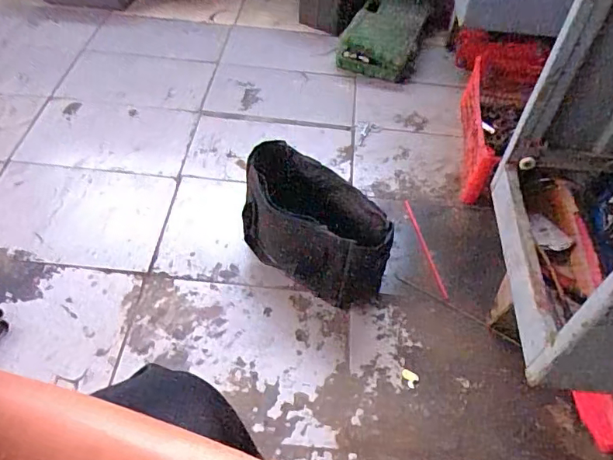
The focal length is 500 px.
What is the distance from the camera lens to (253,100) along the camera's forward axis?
54.53 inches

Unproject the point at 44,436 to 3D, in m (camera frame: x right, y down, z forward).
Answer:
(-0.143, 0.113, 0.275)

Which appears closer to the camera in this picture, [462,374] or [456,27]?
[462,374]

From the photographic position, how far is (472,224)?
44.46 inches

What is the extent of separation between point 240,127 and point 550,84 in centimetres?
69.9

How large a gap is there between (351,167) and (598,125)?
0.533 meters

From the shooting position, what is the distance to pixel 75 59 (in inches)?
53.00

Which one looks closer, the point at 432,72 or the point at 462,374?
the point at 462,374

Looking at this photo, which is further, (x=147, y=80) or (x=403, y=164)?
(x=147, y=80)

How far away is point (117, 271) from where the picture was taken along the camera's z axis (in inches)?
37.95

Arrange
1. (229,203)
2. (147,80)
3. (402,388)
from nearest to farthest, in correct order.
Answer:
(402,388), (229,203), (147,80)

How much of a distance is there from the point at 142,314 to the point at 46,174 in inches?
17.25

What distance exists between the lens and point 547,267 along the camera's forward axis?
80.3cm

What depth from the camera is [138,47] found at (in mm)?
1434

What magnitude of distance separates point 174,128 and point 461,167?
723 mm

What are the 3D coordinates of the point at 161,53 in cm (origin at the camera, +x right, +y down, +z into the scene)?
(-41.6, -50.7, 144.3)

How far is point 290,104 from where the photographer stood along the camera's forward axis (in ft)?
4.530

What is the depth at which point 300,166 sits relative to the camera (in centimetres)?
94.2

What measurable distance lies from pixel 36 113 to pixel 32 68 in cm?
14.4

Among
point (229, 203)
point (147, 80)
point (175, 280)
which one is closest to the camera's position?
point (175, 280)

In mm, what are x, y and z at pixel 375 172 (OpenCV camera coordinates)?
(166, -138, 1214)

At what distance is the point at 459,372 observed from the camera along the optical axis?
0.902 metres

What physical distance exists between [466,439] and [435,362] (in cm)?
13.8
